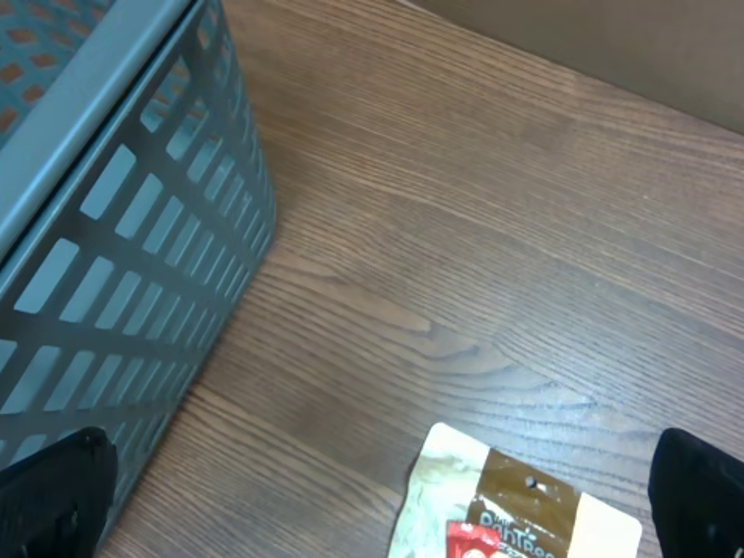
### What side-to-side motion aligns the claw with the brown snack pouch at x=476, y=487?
Right: 0.069 m.

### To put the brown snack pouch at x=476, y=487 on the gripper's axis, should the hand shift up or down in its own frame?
Down.

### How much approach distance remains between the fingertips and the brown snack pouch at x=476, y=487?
About 0.177 m.

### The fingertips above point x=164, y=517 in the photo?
Yes.

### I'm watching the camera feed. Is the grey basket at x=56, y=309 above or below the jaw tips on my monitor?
Above.

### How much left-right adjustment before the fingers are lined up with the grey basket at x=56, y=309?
Left: 0.118 m.

